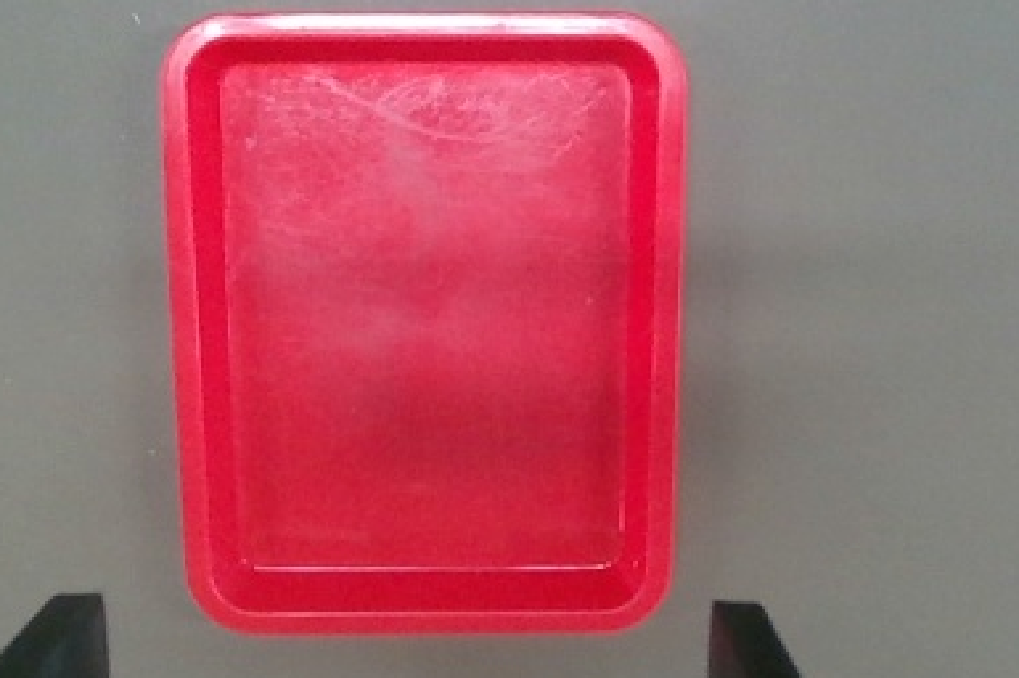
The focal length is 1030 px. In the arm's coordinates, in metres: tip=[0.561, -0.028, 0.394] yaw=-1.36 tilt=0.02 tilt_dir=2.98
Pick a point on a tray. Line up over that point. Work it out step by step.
Tray: at (419, 594)
Going straight down, the gripper lands at: (462, 265)
Error right in the image ≈ -0.027 m
Error up in the image ≈ -0.184 m
Image right, in the arm's axes = (cos(yaw), sin(yaw)) = (cos(-1.36), sin(-1.36)) = (0.209, -0.978)
Image up, in the arm's axes = (-sin(yaw), cos(yaw)) = (0.978, 0.209)
Move = error right × image right + error up × image up = -0.027 × (0.209, -0.978) + (-0.184) × (0.978, 0.209) = (-0.186, -0.012) m
New position = tip + move = (0.561, -0.028) + (-0.186, -0.012) = (0.375, -0.040) m
Distance to move = √((-0.186)² + (-0.012)²) = 0.186 m
Already lined up (within 0.02 m)? 0.186 ≥ 0.02, so no
